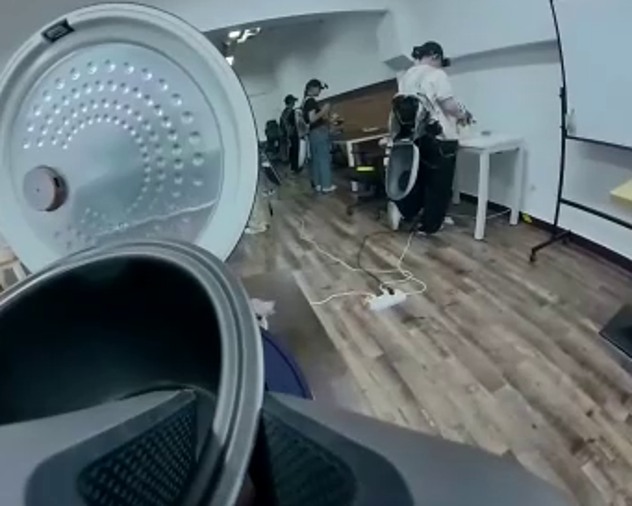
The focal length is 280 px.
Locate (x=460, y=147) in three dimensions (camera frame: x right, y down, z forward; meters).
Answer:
(1.188, -0.822, 2.208)

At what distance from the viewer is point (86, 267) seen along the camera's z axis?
0.128 m

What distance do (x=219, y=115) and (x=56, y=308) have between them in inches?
7.12

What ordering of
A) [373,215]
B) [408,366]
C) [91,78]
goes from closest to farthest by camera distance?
[91,78], [408,366], [373,215]

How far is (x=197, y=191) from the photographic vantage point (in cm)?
21.0

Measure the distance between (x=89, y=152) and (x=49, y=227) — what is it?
0.088 m

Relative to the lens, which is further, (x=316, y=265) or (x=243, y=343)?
(x=316, y=265)

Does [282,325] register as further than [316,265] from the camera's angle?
No

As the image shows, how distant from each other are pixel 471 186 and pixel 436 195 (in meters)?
0.795

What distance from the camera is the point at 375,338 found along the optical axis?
1.506 metres

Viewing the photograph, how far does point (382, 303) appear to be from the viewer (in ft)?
5.788

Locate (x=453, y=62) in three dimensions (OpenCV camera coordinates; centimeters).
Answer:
(138.1, -173.0, 237.3)

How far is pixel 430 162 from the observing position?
2.310 metres

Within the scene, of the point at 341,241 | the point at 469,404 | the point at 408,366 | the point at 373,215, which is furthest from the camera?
the point at 373,215

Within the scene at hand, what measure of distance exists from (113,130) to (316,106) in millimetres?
3593

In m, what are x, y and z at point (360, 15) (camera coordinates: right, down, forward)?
(0.637, -2.491, 2.580)

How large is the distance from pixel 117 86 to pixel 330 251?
7.542 ft

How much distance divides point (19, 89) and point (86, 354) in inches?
9.43

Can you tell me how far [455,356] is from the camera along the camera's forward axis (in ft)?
4.372

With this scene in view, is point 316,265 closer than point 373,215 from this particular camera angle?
Yes

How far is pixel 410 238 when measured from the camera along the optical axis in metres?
2.497

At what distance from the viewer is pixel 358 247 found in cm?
244.2

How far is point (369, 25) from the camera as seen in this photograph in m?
2.959
